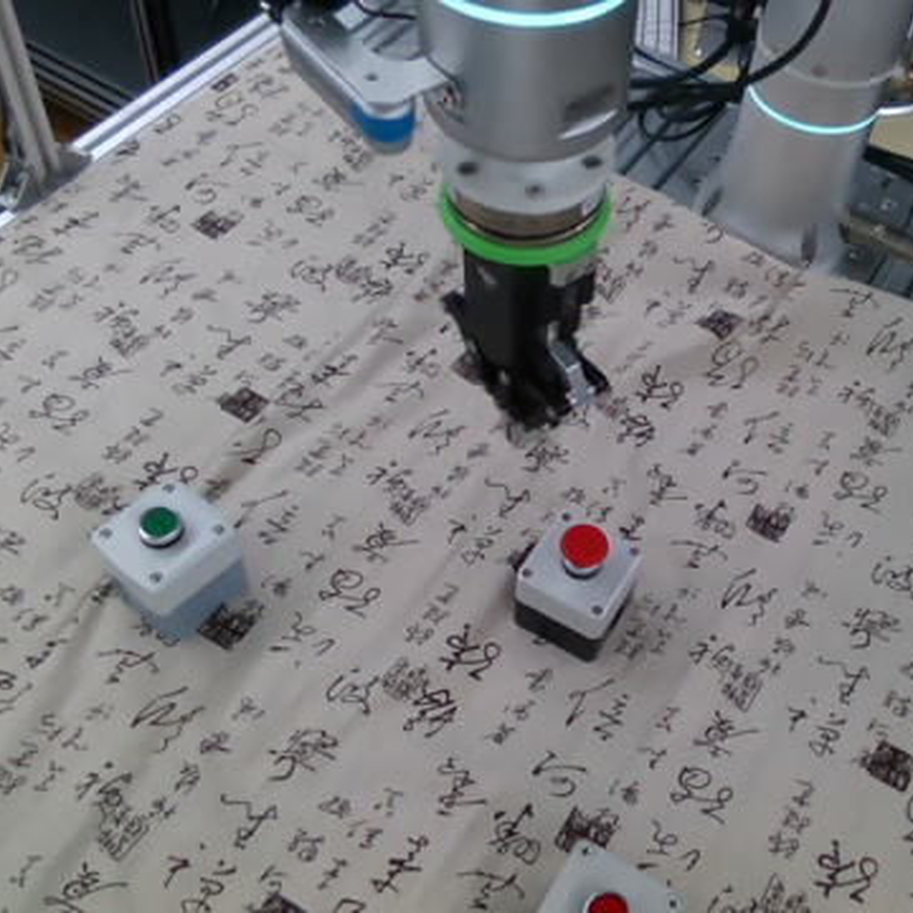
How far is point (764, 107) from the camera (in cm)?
103.0
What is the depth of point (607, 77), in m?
0.506
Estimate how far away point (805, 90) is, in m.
0.991
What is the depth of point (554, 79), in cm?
49.1
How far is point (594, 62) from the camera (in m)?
0.493
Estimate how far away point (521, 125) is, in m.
0.508
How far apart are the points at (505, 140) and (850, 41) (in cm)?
53.8
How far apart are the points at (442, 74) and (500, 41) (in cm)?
3.7
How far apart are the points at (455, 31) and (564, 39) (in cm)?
4.8
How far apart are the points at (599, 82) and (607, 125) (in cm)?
2.8
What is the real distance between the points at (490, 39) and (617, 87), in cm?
6.6
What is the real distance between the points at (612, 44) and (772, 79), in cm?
55.1
